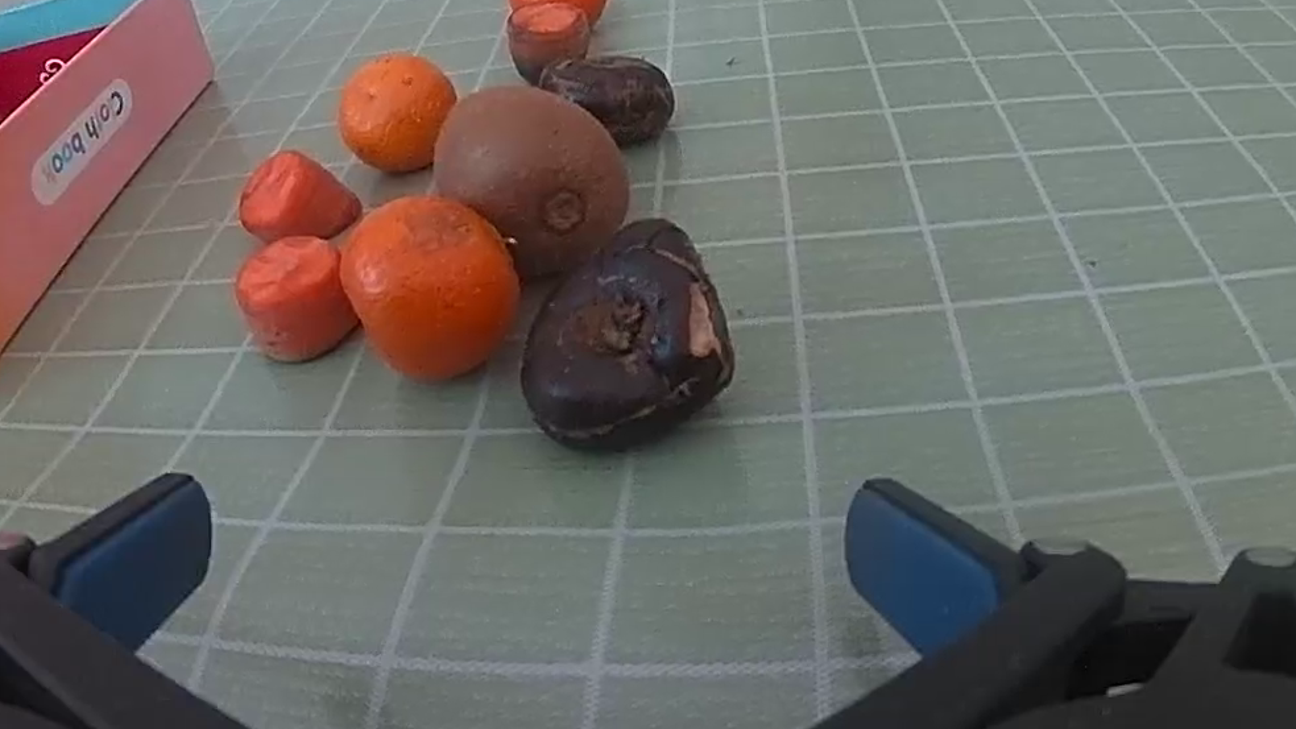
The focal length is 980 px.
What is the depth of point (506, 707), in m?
0.15
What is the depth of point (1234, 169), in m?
0.23
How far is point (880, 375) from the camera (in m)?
0.20
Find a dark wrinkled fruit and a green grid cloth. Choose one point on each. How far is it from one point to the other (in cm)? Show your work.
Dark wrinkled fruit: at (632, 343), depth ≈ 19.5 cm
Green grid cloth: at (1174, 218), depth ≈ 22.1 cm
Offset in the image plane ≈ 15.3 cm
Depth offset = 22.1 - 19.5 = 2.6 cm
Total distance = √(offset in the image plane² + depth offset²) = √(15.3² + 2.6²) = 15.5 cm
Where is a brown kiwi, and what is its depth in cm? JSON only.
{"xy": [522, 158], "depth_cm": 23.5}
